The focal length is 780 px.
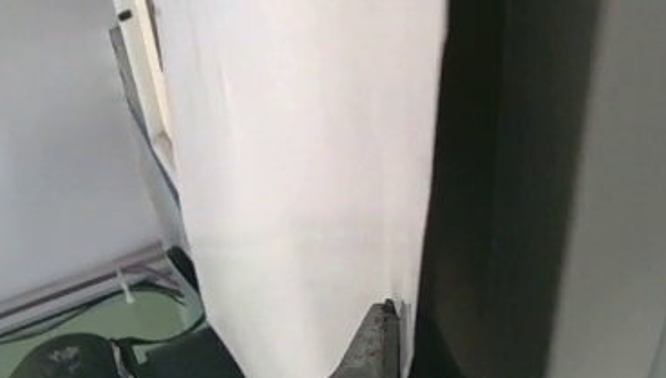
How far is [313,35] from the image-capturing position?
201mm

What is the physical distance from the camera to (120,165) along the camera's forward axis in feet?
2.540

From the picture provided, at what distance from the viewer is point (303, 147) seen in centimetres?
23.2

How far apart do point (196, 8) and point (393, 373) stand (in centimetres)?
22.3

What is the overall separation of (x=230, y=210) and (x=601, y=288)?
0.734 ft

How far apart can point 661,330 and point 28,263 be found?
0.767 meters

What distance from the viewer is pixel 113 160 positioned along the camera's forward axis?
0.765 meters

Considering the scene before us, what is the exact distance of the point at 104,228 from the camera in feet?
2.680

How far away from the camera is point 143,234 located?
0.849m

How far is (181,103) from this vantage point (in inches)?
14.31

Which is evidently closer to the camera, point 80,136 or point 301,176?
point 301,176

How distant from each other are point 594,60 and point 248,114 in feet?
0.580

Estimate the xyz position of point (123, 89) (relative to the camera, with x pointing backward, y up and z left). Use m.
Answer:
(-0.716, 0.087, 0.183)

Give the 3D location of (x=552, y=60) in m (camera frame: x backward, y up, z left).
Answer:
(-0.115, 0.019, -0.033)

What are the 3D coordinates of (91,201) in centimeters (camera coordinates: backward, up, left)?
(-78.9, -1.4, 23.4)

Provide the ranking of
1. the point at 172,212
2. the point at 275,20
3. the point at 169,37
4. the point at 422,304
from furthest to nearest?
the point at 172,212, the point at 169,37, the point at 275,20, the point at 422,304

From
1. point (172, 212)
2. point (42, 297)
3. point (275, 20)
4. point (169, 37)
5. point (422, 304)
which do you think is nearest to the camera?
point (422, 304)

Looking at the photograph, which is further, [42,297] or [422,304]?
[42,297]

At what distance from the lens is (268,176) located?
0.271 m

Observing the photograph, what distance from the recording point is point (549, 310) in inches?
5.44

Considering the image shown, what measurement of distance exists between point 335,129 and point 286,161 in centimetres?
4.8

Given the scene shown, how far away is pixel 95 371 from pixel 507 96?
38.5 cm
